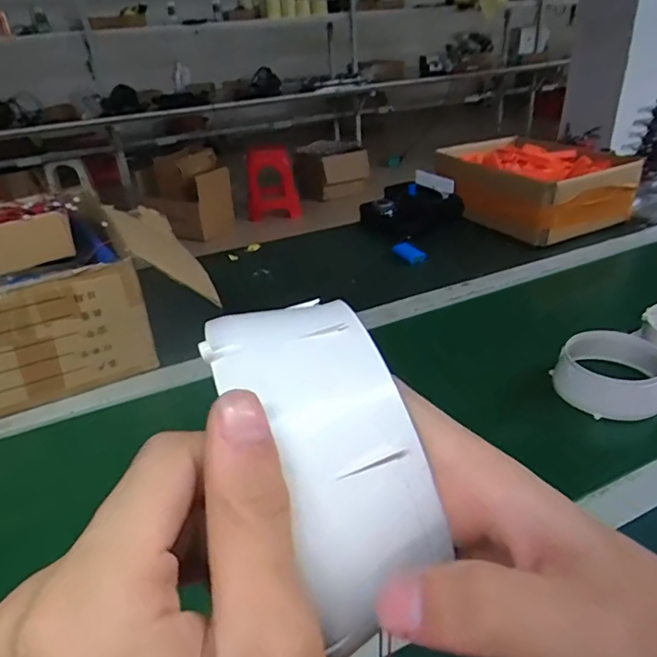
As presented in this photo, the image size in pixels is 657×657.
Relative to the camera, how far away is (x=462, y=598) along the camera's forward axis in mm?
122

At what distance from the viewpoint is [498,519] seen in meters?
0.142

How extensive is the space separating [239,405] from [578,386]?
22.76 inches

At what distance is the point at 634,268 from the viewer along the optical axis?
1162mm

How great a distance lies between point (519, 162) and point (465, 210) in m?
0.145

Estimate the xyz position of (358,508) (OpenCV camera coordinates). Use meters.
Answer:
(0.008, 0.050, 0.144)

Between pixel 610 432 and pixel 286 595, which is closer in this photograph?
pixel 286 595

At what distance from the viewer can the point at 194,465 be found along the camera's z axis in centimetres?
12.9

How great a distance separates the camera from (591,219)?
3.460ft

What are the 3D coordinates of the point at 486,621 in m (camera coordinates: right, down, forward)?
(0.037, 0.068, 0.120)

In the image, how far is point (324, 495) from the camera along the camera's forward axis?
14.1cm

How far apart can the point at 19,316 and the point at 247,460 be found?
0.593 meters

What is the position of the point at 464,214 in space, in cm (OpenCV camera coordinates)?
(30.2, -25.3, 115.0)

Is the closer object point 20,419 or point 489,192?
point 20,419

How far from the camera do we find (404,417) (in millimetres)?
153

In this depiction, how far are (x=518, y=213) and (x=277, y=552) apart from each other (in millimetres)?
1021

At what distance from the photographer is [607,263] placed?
1148mm

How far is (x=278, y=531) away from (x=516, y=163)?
1.097m

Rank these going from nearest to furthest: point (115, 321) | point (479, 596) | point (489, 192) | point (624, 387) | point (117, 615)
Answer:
point (117, 615) → point (479, 596) → point (624, 387) → point (115, 321) → point (489, 192)

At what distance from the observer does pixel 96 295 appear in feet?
2.132

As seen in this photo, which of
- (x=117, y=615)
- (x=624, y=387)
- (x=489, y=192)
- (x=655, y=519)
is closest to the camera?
(x=117, y=615)

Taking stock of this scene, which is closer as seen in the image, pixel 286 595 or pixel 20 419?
pixel 286 595

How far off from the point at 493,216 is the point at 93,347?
806 mm
